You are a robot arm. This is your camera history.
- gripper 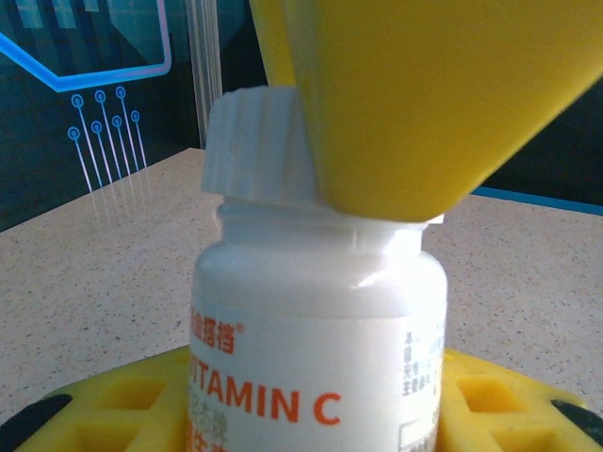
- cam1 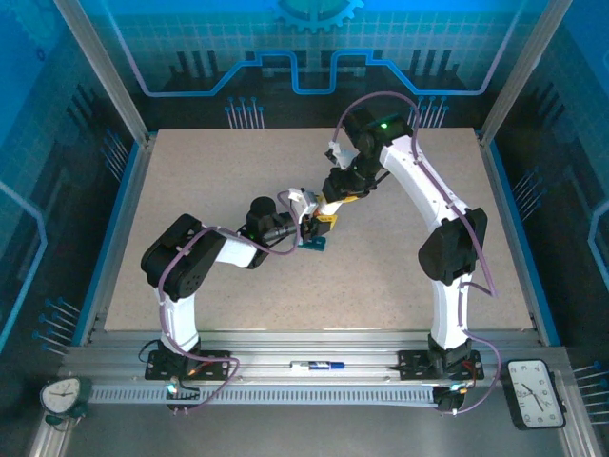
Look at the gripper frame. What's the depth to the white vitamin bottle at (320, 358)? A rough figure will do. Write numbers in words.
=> five centimetres
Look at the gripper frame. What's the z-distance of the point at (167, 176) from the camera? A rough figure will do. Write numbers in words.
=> fifty-nine centimetres
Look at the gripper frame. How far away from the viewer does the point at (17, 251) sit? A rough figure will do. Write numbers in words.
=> thirty-nine centimetres
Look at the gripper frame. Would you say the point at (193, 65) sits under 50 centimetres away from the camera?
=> no
